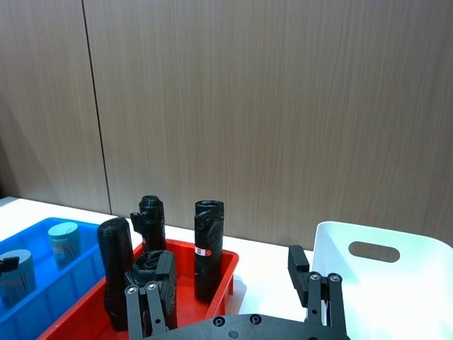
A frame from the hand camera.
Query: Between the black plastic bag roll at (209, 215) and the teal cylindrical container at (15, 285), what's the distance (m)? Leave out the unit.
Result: 0.309
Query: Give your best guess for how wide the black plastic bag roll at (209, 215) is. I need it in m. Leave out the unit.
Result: 0.040
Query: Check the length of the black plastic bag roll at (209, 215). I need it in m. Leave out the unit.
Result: 0.163
